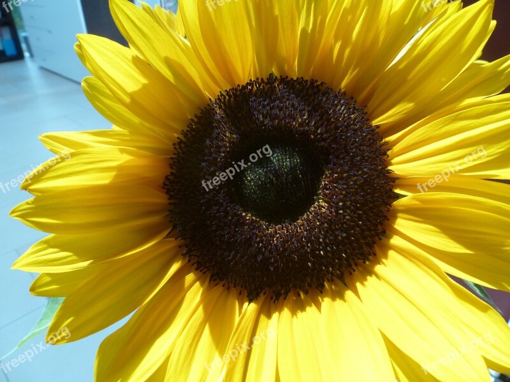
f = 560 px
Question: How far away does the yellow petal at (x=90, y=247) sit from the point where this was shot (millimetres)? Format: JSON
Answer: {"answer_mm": 209}

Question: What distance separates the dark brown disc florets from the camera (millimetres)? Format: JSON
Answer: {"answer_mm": 229}

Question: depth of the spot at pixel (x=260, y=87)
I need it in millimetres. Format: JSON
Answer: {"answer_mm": 224}

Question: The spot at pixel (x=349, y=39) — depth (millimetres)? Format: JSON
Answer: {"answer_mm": 213}

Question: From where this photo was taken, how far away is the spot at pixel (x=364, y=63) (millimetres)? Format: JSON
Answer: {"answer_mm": 217}

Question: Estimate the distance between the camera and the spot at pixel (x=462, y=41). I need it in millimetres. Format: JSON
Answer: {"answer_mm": 199}

